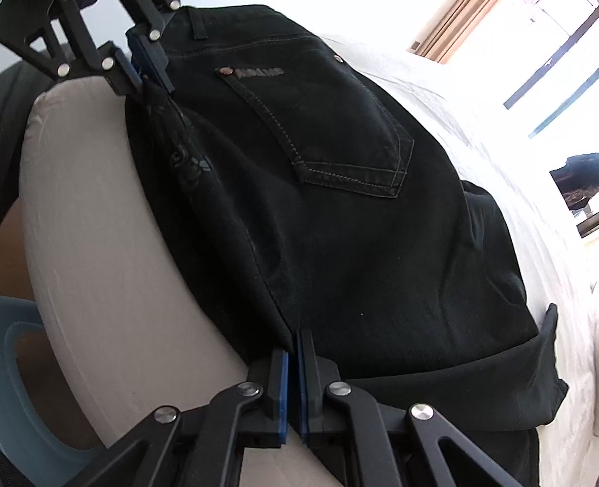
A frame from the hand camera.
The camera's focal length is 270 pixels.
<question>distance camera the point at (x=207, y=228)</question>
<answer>0.113 metres</answer>
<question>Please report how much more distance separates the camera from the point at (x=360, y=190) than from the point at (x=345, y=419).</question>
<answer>0.098 metres</answer>
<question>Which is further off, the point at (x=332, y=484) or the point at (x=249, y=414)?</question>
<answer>The point at (x=332, y=484)</answer>
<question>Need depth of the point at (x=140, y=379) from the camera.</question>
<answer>0.086 metres</answer>
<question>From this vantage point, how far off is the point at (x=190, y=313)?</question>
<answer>0.107 metres</answer>
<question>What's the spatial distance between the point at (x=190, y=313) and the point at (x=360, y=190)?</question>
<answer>0.120 metres</answer>
